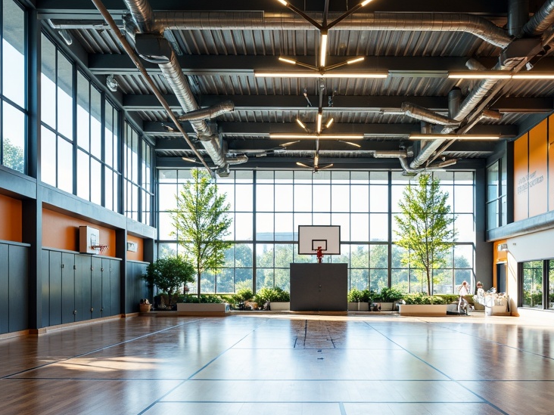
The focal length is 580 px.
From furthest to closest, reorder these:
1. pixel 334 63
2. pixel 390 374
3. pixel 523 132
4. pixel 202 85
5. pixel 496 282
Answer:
pixel 496 282 > pixel 523 132 > pixel 202 85 > pixel 334 63 > pixel 390 374

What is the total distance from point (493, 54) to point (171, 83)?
8990 millimetres

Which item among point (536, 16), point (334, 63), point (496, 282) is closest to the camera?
point (536, 16)

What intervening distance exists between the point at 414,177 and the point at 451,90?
11843 mm

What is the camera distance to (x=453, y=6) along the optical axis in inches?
496

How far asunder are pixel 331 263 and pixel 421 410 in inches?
827

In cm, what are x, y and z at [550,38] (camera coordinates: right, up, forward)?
(590, 366, 1218)

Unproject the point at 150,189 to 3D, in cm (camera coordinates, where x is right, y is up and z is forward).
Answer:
(-615, 90, 2866)

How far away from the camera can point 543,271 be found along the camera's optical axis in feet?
71.9

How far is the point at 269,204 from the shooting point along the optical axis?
102 ft

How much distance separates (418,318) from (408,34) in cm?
1271

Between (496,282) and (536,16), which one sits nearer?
(536,16)

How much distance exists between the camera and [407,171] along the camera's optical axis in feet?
88.9

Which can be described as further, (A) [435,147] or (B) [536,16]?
(A) [435,147]

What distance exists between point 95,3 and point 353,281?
21.9 metres

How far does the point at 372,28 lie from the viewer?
12347 millimetres

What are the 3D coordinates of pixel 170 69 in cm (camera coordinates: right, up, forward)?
(-266, 349, 1470)

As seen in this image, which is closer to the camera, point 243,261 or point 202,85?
point 202,85

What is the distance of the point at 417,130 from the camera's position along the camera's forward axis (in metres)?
22.8

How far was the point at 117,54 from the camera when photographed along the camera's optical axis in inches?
705

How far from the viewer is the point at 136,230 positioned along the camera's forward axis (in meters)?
25.6

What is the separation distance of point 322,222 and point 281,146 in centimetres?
994

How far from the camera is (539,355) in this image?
1061cm
